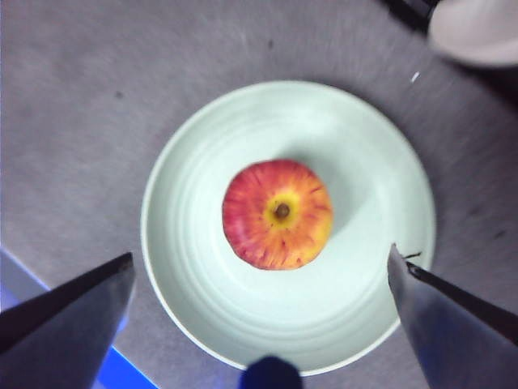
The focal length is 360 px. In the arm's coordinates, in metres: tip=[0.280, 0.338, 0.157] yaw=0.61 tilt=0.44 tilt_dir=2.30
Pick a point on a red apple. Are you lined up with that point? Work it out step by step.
Red apple: at (278, 213)
Where the gripper would land: (271, 248)
Error right in the picture ≈ 0.003 m
Error up in the picture ≈ 0.020 m
Picture right, in the arm's axes = (cos(yaw), sin(yaw)) = (cos(0.61), sin(0.61)) = (0.820, 0.573)
Picture up, in the arm's axes = (-sin(yaw), cos(yaw)) = (-0.573, 0.820)
Move = error right × picture right + error up × picture up = 0.003 × (0.820, 0.573) + 0.020 × (-0.573, 0.820) = (-0.009, 0.018) m
Target = tip + move = (0.280, 0.338) + (-0.009, 0.018) = (0.271, 0.356) m
Distance to move = √((-0.009)² + 0.018²) = 0.02012 m
Lined up (within 0.02 m)? 0.02012 ≥ 0.02, so no
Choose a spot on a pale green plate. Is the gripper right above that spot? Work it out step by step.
Pale green plate: at (203, 161)
Where the gripper would land: (271, 248)
Error right in the picture ≈ -0.053 m
Error up in the picture ≈ 0.058 m
Picture right, in the arm's axes = (cos(yaw), sin(yaw)) = (cos(0.61), sin(0.61)) = (0.820, 0.573)
Picture up, in the arm's axes = (-sin(yaw), cos(yaw)) = (-0.573, 0.820)
Move = error right × picture right + error up × picture up = -0.053 × (0.820, 0.573) + 0.058 × (-0.573, 0.820) = (-0.077, 0.017) m
Target = tip + move = (0.280, 0.338) + (-0.077, 0.017) = (0.203, 0.355) m
Distance to move = √((-0.077)² + 0.017²) = 0.079 m
Lined up (within 0.02 m)? 0.079 ≥ 0.02, so no
